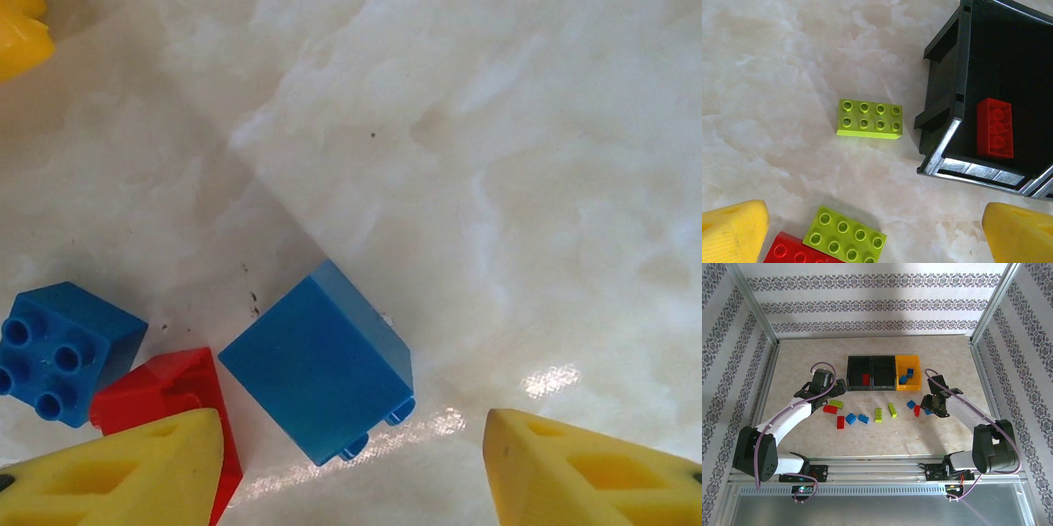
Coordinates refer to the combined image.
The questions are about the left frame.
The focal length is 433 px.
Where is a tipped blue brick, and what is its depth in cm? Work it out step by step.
Position in the image: (318, 378)
Endpoints: (273, 307), (376, 425)
Size in pixels = sqrt((376 - 273)**2 + (425 - 307)**2) = 157 px
True size ~ 3.8 cm
Distance = focal length * true size / size in pixels = 433 * 3.8 / 157 = 10.5 cm
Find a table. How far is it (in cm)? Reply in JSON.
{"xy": [494, 164], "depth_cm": 12.3}
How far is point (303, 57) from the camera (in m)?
0.124
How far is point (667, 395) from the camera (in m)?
0.128
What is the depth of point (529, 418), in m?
0.084
